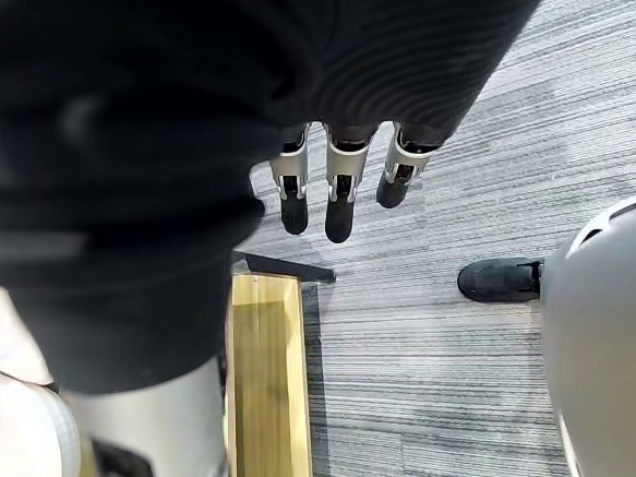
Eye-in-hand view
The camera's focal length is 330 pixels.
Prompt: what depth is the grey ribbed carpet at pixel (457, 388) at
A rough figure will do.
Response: Around 52cm

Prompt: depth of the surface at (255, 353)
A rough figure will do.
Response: Around 50cm

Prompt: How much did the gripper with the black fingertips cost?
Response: Can't tell from the photo.

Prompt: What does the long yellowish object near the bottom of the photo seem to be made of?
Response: It seems to be made of wood.

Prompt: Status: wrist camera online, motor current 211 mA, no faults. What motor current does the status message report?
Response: 211 mA

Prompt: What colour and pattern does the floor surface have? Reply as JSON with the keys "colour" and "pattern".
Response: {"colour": "grey", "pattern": "streaked lines"}

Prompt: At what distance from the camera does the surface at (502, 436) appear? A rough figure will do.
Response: Around 48cm

